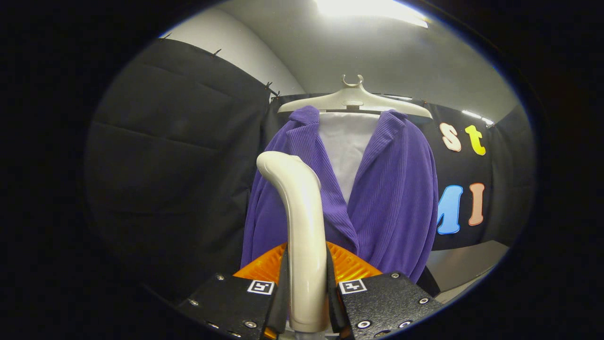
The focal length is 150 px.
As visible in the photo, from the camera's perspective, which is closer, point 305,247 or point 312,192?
point 305,247

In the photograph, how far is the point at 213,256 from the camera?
611 millimetres

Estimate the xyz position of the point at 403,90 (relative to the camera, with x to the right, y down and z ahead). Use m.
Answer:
(1.839, -1.862, 2.075)

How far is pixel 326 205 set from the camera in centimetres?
21.9

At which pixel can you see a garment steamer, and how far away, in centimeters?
[299, 226], 11.7 centimeters

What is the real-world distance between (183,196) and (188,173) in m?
0.124

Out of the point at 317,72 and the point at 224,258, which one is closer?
the point at 224,258

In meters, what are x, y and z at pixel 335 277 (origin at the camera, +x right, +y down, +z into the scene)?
(0.018, 0.074, 0.077)

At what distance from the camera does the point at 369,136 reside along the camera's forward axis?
0.258m

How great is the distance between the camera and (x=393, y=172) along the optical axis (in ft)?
0.724

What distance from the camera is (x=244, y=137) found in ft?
2.832

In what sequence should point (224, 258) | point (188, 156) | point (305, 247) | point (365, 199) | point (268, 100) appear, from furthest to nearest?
1. point (268, 100)
2. point (224, 258)
3. point (188, 156)
4. point (365, 199)
5. point (305, 247)

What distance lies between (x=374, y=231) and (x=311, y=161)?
0.533 ft

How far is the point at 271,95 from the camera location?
1.178m

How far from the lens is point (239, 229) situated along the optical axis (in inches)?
28.70

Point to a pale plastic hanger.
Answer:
[354, 101]

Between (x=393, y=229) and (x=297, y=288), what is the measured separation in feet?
0.578

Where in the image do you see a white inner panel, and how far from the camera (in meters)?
[347,146], 0.275 meters

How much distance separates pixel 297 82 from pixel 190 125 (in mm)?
2767

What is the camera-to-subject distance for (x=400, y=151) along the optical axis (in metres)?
0.224
